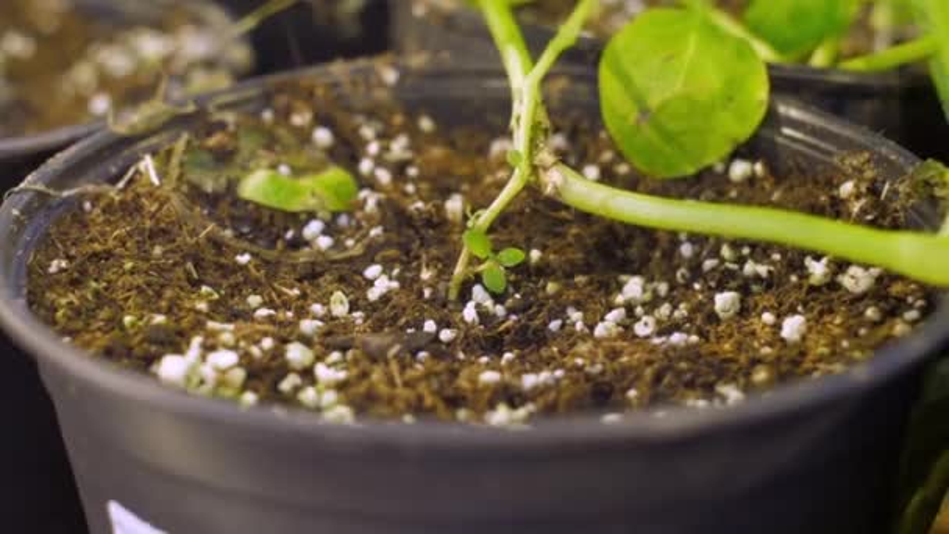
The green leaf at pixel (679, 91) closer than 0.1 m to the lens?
No

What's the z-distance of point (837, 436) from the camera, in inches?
I'd say 8.2 in.

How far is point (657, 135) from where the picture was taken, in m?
Its depth is about 0.256 m.

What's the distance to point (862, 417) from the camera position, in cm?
Close to 21.0 cm.

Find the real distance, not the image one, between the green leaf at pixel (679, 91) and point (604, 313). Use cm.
Approximately 3.4 cm.

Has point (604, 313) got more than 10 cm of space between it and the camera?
Yes

